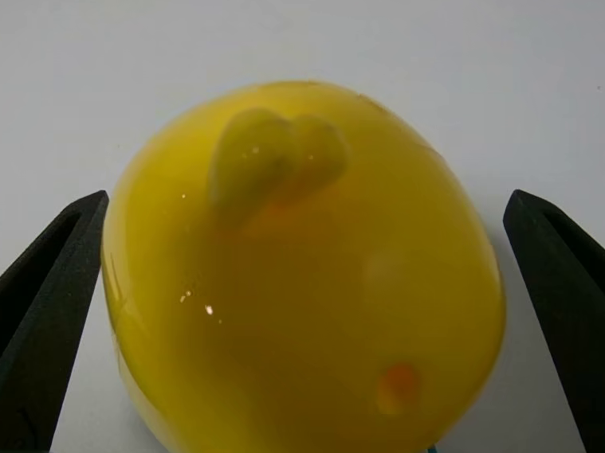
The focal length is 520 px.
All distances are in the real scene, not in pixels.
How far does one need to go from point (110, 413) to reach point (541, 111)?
0.704 feet

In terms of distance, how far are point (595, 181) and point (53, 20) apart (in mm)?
254

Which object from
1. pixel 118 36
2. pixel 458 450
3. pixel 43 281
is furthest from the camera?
pixel 118 36

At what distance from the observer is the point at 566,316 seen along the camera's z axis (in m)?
0.10

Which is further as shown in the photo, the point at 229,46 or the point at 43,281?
the point at 229,46

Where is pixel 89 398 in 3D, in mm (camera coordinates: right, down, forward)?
(-68, 55, 161)

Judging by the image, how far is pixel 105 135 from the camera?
0.21m

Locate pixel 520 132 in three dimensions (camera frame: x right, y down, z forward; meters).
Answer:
(0.093, -0.040, 0.231)

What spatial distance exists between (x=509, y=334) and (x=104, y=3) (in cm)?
23.4

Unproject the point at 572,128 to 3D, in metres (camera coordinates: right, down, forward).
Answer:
(0.116, -0.042, 0.234)

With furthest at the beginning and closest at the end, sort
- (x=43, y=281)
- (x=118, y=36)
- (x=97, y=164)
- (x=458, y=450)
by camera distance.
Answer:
1. (x=118, y=36)
2. (x=97, y=164)
3. (x=458, y=450)
4. (x=43, y=281)

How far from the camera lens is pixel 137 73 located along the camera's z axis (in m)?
0.23

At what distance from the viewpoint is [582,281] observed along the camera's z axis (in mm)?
100

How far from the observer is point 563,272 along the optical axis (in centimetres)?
10.5

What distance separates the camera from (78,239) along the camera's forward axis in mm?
105

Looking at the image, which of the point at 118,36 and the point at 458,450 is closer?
the point at 458,450

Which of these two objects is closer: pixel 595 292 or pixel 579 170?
pixel 595 292

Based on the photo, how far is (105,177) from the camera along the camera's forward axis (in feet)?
0.66

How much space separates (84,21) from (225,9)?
0.226ft

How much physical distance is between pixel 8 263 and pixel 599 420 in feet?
0.60

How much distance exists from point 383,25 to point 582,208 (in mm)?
125

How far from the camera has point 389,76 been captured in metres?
0.24

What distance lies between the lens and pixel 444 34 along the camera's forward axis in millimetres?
259
